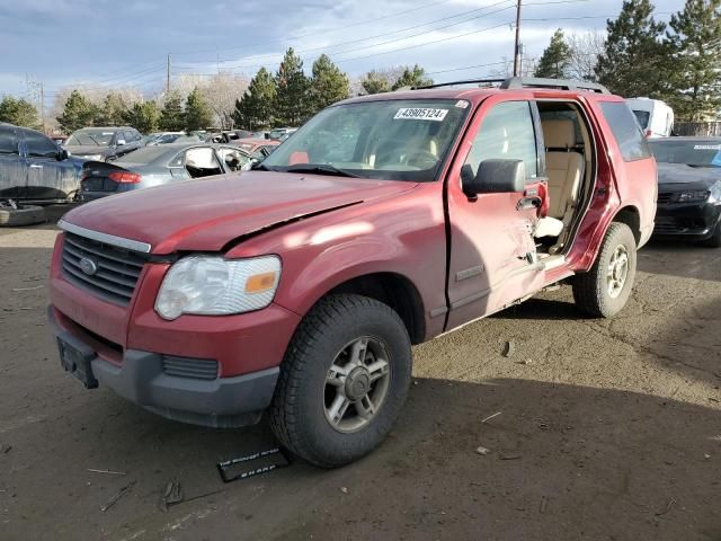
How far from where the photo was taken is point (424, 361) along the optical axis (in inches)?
165

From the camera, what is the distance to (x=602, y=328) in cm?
480

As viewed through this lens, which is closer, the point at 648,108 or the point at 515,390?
the point at 515,390

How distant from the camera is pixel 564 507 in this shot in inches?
101

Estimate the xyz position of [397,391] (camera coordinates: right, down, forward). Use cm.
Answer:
(19, 63, 304)

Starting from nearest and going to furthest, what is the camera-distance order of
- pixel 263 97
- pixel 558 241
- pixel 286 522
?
1. pixel 286 522
2. pixel 558 241
3. pixel 263 97

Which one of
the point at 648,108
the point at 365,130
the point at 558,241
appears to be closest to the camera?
the point at 365,130

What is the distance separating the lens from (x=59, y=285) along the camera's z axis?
299cm

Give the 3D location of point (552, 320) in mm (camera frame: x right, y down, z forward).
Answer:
(1649, 430, 5000)

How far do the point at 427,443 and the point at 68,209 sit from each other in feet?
32.1

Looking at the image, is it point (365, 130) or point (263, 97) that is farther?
point (263, 97)

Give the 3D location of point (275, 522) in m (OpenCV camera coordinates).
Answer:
(-0.37, 1.09, 2.51)

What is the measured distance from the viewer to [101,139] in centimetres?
1833

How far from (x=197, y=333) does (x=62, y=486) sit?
1.18 metres

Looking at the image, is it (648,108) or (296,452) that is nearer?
(296,452)

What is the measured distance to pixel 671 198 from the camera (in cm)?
754

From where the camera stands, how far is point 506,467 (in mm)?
2891

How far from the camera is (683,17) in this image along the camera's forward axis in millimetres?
37094

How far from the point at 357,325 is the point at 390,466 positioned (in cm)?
77

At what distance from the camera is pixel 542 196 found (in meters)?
3.95

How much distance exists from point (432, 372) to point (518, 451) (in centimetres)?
106

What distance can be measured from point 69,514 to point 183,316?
1079 millimetres

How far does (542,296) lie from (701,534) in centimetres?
336
